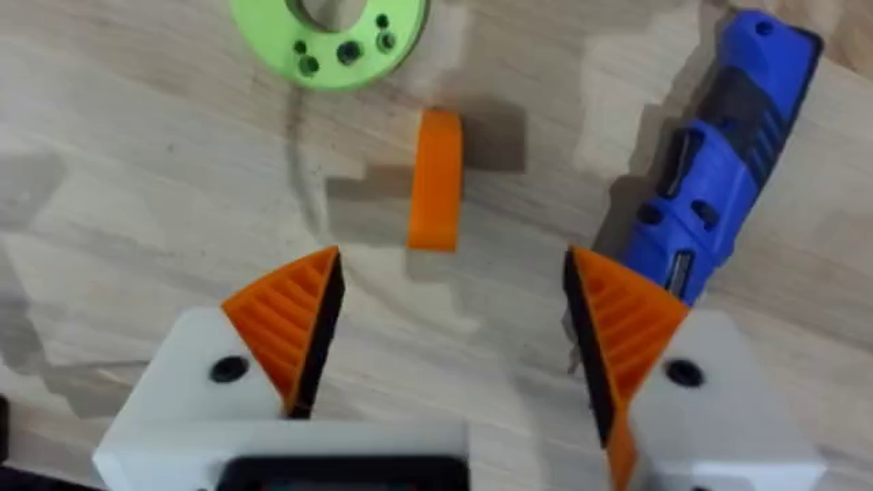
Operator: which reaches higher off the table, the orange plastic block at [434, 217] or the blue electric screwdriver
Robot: the orange plastic block
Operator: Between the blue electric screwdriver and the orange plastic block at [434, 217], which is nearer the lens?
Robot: the orange plastic block
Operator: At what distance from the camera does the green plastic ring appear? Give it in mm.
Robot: 227 millimetres
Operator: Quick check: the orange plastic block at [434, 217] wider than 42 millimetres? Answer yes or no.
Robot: no
